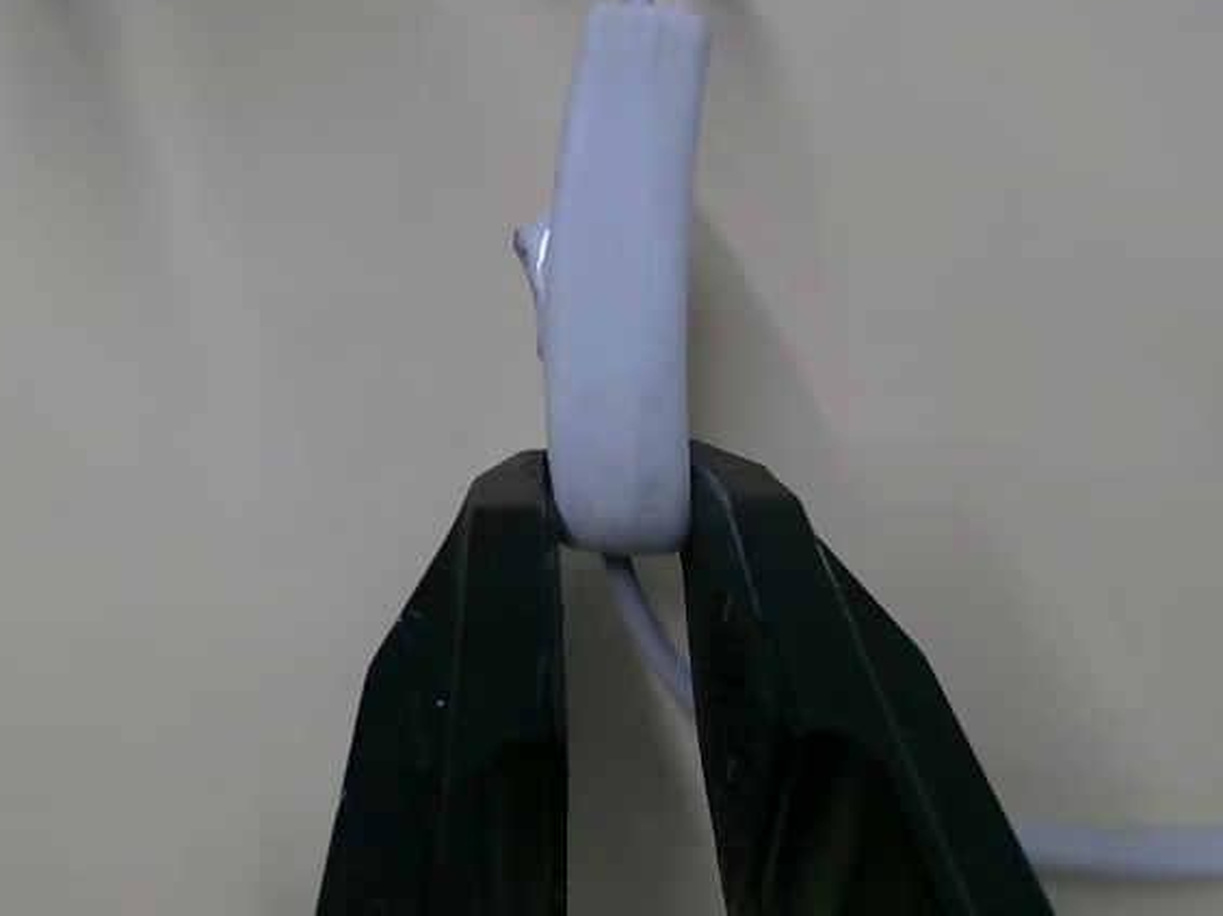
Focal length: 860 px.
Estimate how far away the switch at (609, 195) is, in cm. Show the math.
Real span ≈ 5.6 cm
Edge pixels: (596, 548), (617, 5)
Apparent span = sqrt((617 - 596)^2 + (548 - 5)^2) = 543 px
Depth = focal length * real span / apparent span = 860 * 5.6 / 543 = 8.9 cm
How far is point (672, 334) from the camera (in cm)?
8.3
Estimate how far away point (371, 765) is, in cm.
6.1
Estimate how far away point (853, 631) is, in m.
0.066
